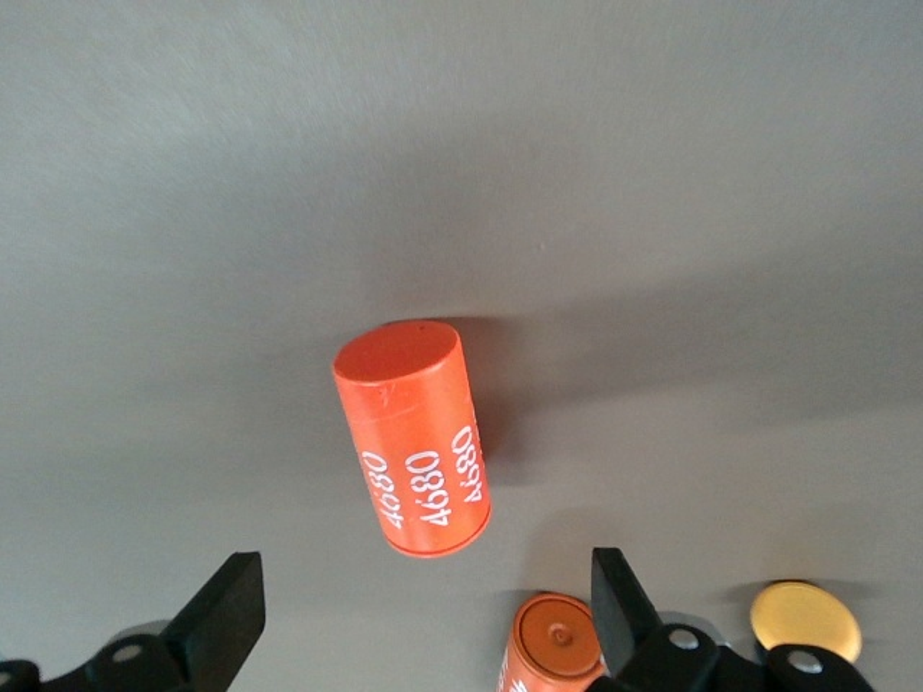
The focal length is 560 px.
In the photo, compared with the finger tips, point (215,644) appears lower.
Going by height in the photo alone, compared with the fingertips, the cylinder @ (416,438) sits higher.
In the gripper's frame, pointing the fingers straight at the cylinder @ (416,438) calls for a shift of 1 cm to the left and 3 cm up.
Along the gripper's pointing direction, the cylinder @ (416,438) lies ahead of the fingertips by 3 cm.
